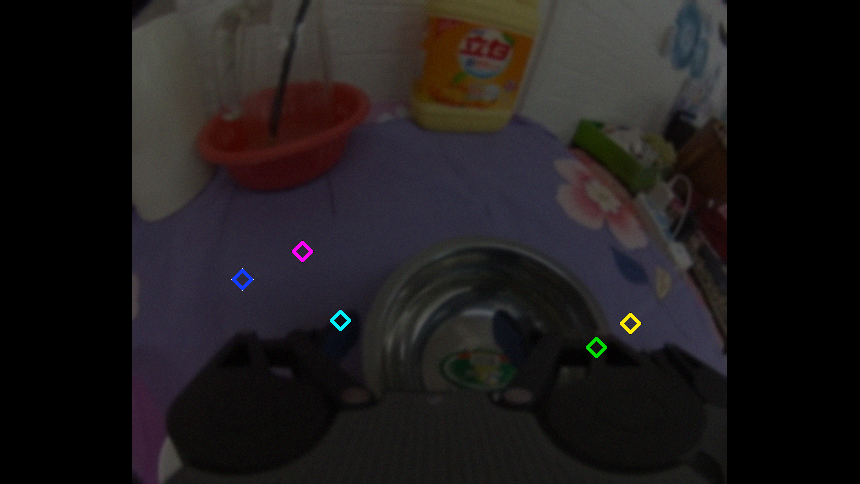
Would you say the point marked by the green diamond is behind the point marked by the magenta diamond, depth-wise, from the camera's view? No
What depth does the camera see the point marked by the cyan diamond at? Seen from the camera, the point marked by the cyan diamond lies at a depth of 11.9 cm.
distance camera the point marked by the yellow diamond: The image puts the point marked by the yellow diamond at a depth of 20.3 cm.
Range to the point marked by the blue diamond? The depth of the point marked by the blue diamond is 17.0 cm.
